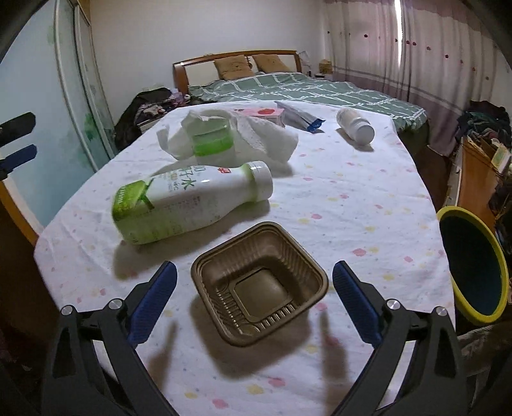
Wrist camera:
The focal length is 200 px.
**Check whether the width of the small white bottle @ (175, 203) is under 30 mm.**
no

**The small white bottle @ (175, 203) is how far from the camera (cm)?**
approx. 15.0 cm

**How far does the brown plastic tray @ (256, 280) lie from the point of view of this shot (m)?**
approx. 0.138 m

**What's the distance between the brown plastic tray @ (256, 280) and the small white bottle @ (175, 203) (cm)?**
approx. 8.8 cm

